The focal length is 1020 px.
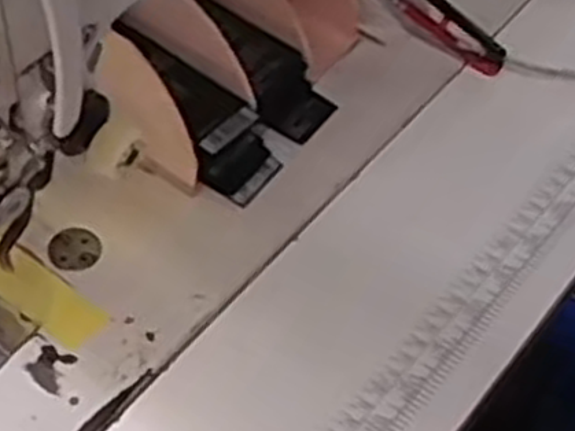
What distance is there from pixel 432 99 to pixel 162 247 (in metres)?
0.169

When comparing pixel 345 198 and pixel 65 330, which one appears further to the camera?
pixel 345 198

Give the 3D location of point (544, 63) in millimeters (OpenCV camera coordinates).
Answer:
(133, -79, 549)

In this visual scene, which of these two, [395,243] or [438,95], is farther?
[438,95]

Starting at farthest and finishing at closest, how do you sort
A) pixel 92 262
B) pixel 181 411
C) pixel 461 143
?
pixel 461 143
pixel 92 262
pixel 181 411

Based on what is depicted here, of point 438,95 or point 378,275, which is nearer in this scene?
point 378,275

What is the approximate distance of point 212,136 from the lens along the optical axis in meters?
0.475

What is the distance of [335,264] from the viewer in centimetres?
47.2

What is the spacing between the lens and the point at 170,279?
46.1 centimetres

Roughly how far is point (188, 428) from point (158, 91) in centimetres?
15.3

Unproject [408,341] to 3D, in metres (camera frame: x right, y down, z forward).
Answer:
(0.052, 0.055, 0.450)

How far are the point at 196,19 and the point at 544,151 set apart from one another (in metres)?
0.186

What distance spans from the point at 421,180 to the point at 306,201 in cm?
5.7

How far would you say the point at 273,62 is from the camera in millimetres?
513

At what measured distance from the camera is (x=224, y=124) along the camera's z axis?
476 millimetres

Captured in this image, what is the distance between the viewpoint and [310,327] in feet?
1.472

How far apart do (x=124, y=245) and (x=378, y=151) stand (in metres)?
0.140

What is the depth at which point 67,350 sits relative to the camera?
0.435m

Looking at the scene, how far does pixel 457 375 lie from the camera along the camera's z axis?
44.1 cm

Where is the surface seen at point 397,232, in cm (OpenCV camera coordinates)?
(5.1, 0.8, 48.9)

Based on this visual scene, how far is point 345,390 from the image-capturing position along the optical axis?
17.10 inches

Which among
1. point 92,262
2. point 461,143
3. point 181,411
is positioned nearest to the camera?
point 181,411
